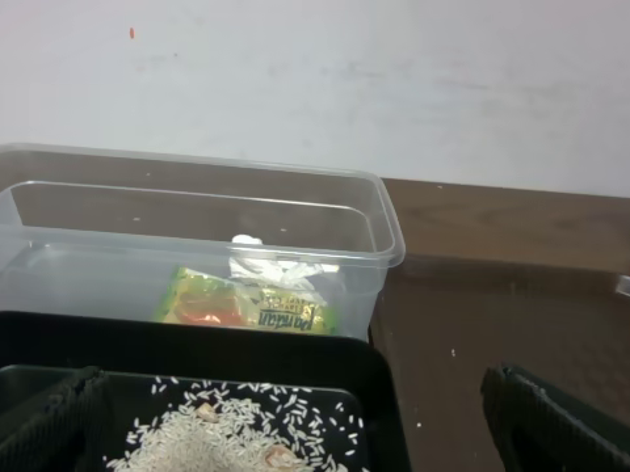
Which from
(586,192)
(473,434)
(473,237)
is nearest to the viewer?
(473,434)

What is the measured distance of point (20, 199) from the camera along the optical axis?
35.6 centimetres

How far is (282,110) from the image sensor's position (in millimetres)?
564

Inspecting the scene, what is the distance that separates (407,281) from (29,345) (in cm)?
30.8

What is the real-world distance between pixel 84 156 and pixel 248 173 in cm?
14.2

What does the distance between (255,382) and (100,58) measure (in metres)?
0.46

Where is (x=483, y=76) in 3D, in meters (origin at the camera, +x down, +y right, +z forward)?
(-0.204, 0.215, 0.554)

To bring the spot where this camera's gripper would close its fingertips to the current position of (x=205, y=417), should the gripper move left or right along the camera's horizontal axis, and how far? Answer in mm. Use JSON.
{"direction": "left", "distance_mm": 63}

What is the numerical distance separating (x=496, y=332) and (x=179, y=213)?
29.5 cm

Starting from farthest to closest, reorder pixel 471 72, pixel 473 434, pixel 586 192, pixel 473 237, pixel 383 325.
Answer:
pixel 586 192, pixel 471 72, pixel 473 237, pixel 383 325, pixel 473 434

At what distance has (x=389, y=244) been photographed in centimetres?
27.5

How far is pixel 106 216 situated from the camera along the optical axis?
38.5 cm

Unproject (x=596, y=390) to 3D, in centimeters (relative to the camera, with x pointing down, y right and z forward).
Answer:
(11.4, 20.7, 32.1)

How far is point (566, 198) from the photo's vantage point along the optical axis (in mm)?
629

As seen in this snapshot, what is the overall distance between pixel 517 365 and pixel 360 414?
139 millimetres

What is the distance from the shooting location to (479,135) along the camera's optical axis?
1.953 feet

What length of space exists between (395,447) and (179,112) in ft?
1.58

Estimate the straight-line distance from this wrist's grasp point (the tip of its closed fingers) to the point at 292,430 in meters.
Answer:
0.19

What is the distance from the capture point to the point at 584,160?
2.044 feet

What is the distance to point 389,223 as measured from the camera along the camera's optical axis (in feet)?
0.94

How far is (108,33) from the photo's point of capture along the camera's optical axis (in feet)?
1.65

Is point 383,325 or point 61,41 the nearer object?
point 383,325

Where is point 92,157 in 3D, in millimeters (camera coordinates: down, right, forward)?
(-67, -192, 358)

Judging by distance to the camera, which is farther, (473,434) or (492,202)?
(492,202)

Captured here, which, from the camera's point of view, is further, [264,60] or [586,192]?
[586,192]

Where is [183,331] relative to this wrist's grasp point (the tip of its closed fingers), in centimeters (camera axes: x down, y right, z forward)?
(2.8, -8.1, 18.1)

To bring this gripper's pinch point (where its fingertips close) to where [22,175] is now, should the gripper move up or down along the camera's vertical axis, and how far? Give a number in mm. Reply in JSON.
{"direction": "up", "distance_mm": 87}
